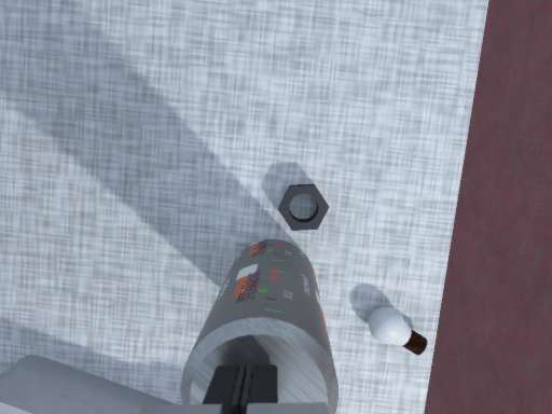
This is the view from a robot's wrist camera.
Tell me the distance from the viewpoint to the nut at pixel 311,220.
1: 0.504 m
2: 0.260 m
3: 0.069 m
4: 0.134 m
2
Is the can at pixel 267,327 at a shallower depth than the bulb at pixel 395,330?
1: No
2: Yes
2
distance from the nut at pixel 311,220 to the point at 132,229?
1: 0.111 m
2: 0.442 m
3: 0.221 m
1
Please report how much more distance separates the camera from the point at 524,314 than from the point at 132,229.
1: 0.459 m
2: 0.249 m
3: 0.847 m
1
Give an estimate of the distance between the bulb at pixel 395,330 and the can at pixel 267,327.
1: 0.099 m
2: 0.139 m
2
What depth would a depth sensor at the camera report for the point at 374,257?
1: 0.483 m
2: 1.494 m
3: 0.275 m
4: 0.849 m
3
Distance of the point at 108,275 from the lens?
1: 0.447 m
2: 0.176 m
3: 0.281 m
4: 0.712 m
3
